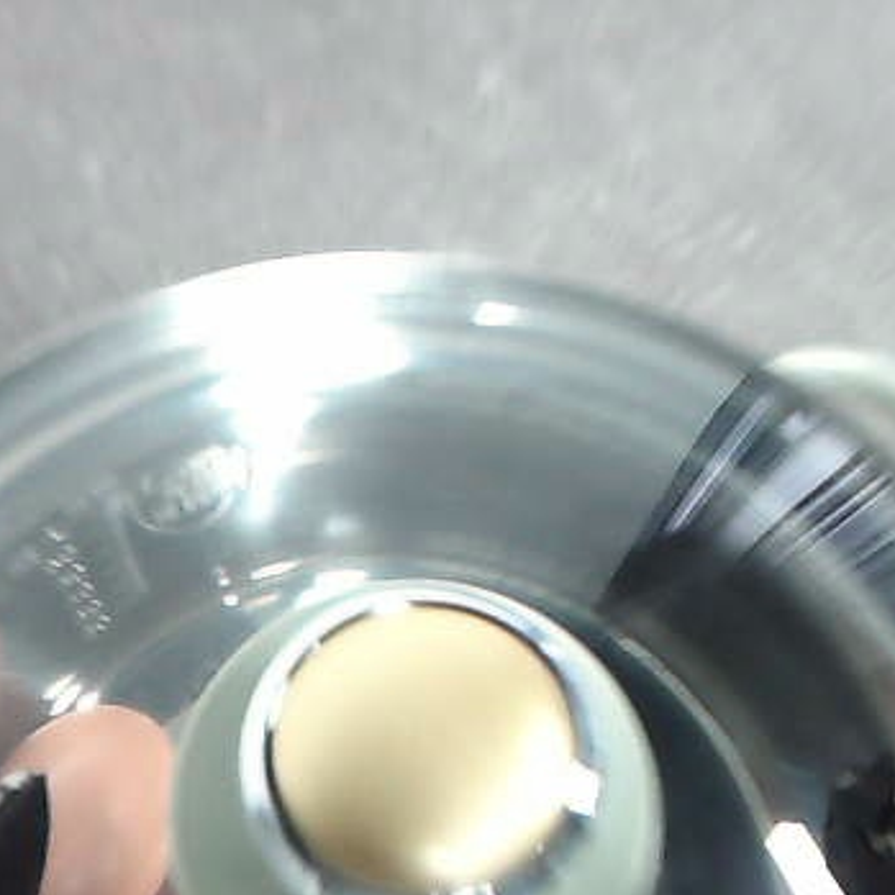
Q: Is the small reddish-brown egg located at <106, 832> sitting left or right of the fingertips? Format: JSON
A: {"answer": "left"}
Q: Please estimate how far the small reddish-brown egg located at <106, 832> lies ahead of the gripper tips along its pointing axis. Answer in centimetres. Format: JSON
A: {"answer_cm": 11.1}
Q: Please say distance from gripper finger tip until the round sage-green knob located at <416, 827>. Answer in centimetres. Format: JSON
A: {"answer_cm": 2.2}
